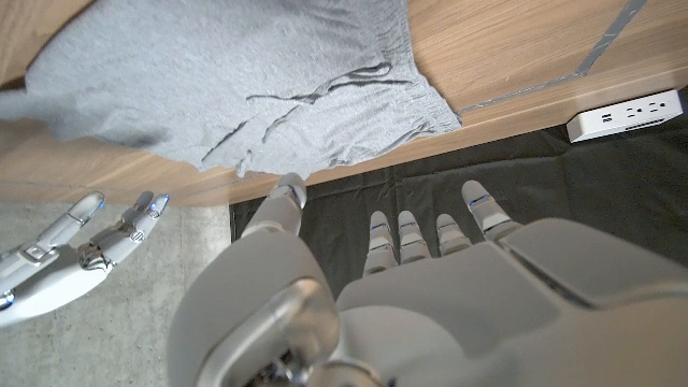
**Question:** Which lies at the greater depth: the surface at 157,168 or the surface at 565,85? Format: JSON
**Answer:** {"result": "surface at 157,168"}

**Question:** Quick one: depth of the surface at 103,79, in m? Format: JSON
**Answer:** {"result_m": 0.240}

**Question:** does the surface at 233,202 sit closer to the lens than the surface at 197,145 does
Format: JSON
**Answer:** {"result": false}

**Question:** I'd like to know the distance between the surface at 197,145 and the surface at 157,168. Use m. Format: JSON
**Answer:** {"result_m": 0.190}

